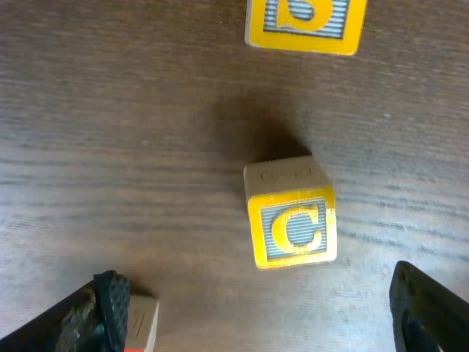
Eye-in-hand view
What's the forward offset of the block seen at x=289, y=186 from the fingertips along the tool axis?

2.7 cm

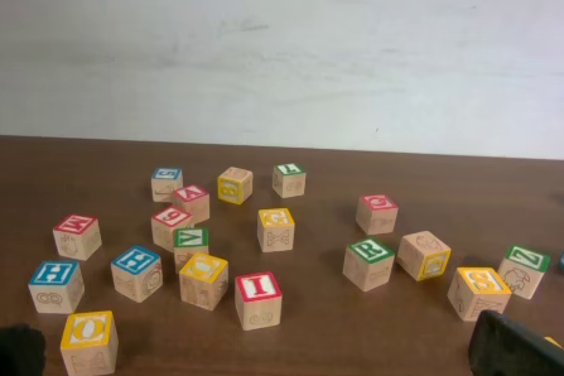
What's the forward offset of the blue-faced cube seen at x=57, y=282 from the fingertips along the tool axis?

18.5 cm

